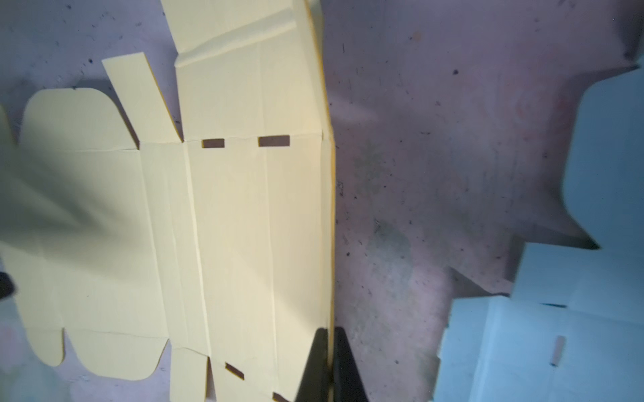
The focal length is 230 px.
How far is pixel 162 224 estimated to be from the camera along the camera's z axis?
15.9 centimetres

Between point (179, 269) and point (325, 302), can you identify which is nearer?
point (325, 302)

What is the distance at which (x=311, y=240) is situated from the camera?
0.11 metres

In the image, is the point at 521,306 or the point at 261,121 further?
the point at 521,306

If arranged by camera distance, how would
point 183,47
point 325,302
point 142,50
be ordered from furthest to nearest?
point 142,50 → point 183,47 → point 325,302

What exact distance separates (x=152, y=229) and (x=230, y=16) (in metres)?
0.14

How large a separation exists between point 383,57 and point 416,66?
0.072 feet

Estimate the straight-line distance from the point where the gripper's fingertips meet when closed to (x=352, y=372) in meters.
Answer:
0.03

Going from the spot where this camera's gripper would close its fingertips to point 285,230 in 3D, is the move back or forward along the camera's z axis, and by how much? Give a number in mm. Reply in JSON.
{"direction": "forward", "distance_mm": 21}

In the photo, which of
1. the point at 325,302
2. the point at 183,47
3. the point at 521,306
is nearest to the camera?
the point at 325,302

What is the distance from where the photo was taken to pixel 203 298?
15.6 centimetres

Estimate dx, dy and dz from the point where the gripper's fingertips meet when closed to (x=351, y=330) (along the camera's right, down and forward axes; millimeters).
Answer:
(18, 31, 71)

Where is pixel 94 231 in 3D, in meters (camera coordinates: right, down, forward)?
(-0.180, 0.015, 0.175)

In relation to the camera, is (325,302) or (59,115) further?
(59,115)

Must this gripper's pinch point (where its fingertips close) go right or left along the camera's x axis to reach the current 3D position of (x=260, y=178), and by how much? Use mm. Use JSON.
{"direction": "left", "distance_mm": 34}

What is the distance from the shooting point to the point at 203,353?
16.7 cm

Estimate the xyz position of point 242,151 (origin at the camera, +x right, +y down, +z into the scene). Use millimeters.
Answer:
(-46, -30, 121)

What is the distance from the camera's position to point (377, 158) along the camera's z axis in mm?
154

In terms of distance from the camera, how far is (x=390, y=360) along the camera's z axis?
164 millimetres

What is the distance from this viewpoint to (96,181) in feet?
0.55

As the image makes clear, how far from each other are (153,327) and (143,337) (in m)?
0.01

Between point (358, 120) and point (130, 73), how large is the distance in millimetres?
144

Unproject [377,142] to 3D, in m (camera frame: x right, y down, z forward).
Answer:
(0.034, -0.043, 0.153)

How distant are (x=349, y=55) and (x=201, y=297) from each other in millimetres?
184

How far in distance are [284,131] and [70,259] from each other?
214 millimetres

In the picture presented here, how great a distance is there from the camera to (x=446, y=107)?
146 millimetres

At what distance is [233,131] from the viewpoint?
0.12 meters
